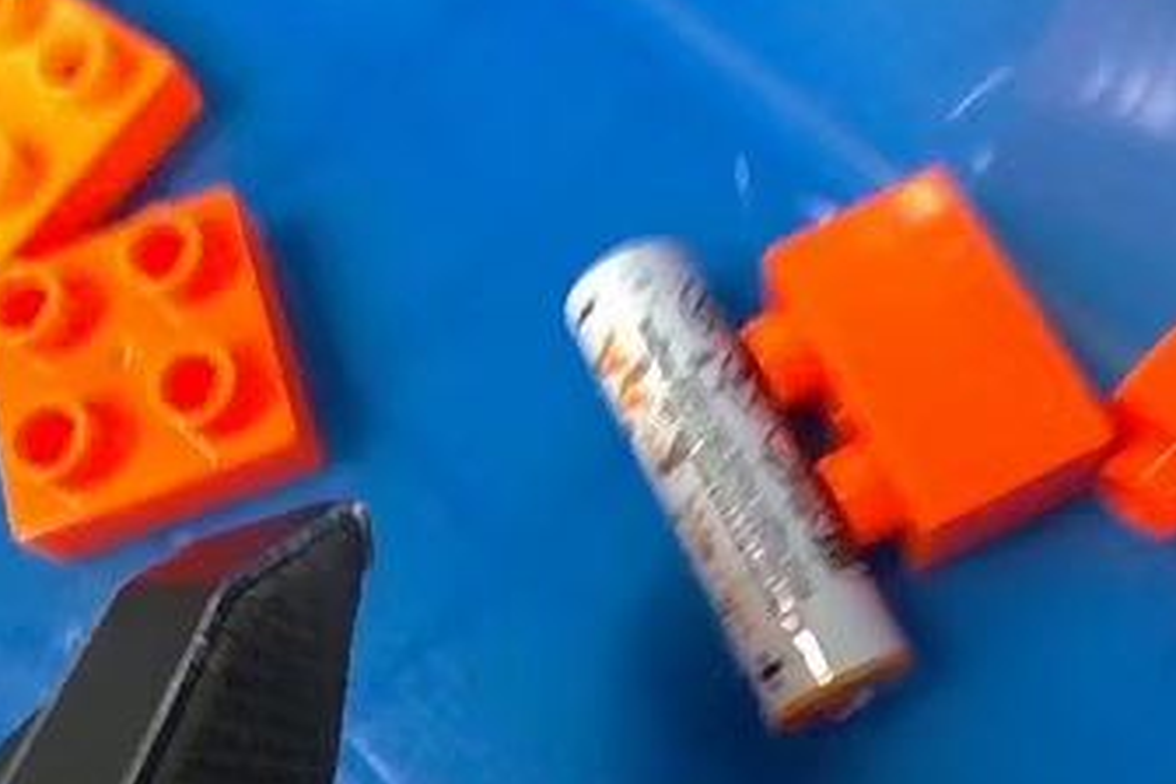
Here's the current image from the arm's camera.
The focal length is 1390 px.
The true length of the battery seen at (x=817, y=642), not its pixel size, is 5 centimetres.
